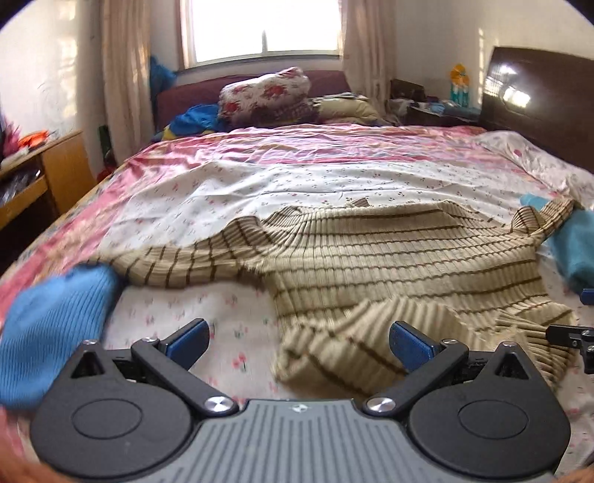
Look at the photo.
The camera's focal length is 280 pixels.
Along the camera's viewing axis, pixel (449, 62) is 154.5 centimeters out.
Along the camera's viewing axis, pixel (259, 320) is 27.4 centimeters out.
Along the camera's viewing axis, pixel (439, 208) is 39.2 centimeters out.
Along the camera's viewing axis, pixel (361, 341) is 18.2 centimeters out.
